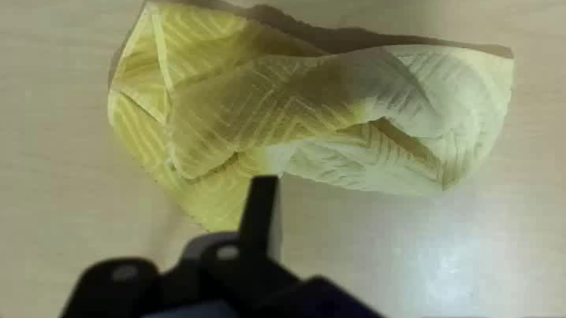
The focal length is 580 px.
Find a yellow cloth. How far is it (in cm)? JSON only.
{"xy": [238, 106], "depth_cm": 46.6}
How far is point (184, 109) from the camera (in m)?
0.496
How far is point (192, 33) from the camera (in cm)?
51.5
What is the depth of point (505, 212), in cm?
55.8
